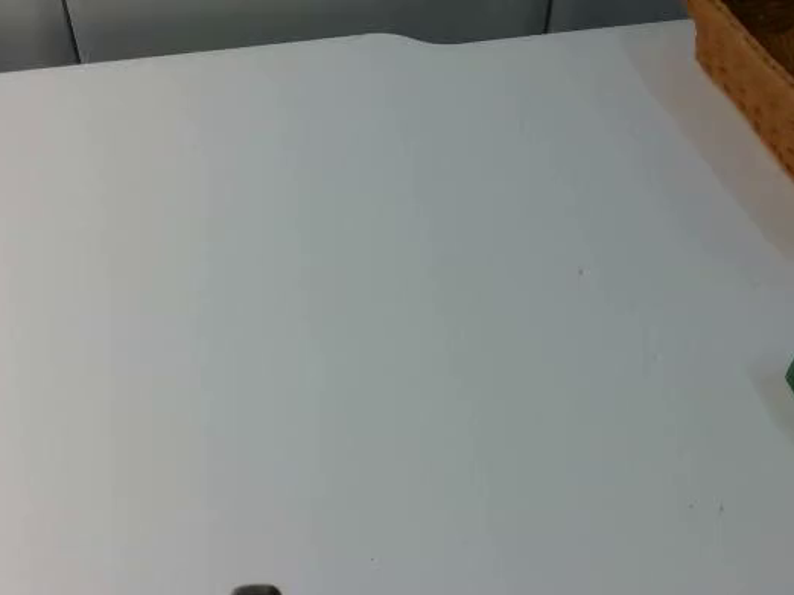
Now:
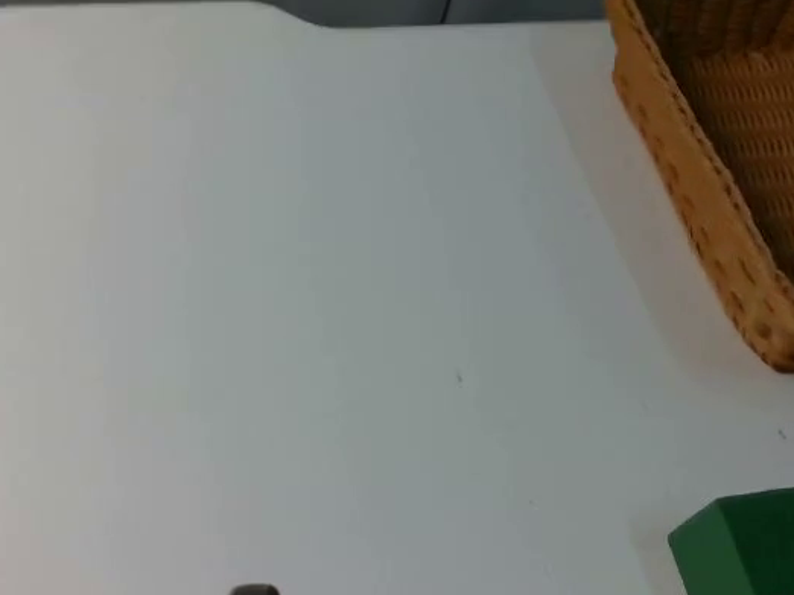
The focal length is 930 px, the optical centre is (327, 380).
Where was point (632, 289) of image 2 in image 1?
[731, 203]
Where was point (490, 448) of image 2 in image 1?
[612, 320]
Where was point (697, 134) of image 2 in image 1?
[769, 63]
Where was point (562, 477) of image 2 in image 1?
[679, 338]
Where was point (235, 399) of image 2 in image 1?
[386, 297]
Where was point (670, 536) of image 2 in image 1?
[787, 374]
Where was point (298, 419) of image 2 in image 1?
[441, 307]
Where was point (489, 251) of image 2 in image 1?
[597, 184]
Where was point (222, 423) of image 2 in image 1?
[377, 313]
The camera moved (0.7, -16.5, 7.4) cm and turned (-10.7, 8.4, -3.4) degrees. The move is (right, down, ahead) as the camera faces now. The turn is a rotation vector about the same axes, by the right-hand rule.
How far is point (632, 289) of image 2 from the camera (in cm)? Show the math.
Match in image 1: (731, 203)
Lens distortion: small
Without the rotation = (731, 203) rotated by (10.7, -8.4, 3.4) degrees = (608, 50)
Disparity in y = 50 - 289 = -239 px
Pixels from centre = 50 - 380 = -330 px
Depth = (focal length * move down - pixels from centre * move ahead) / disparity = (930 * (-16.5) - (-330) * 7.4) / (-239) = (-15345 - (-2442)) / (-239) = -12903 / (-239) = 54.0 cm
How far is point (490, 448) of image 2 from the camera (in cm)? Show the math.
Match in image 1: (612, 320)
Lens distortion: small
Without the rotation = (612, 320) rotated by (10.7, -8.4, 3.4) degrees = (482, 159)
Disparity in y = 159 - 448 = -289 px
Pixels from centre = 159 - 380 = -221 px
Depth = (focal length * move down - pixels from centre * move ahead) / disparity = (930 * (-16.5) - (-221) * 7.4) / (-289) = (-15345 - (-1635.4)) / (-289) = -13709.6 / (-289) = 47.4 cm
